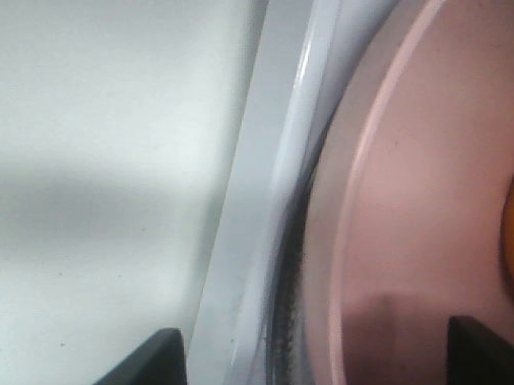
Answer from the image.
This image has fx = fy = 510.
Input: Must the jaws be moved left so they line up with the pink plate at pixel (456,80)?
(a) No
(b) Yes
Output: a
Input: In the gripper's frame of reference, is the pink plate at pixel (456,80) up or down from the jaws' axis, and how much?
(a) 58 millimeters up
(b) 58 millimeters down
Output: a
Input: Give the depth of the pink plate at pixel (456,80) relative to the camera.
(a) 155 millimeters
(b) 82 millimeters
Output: a
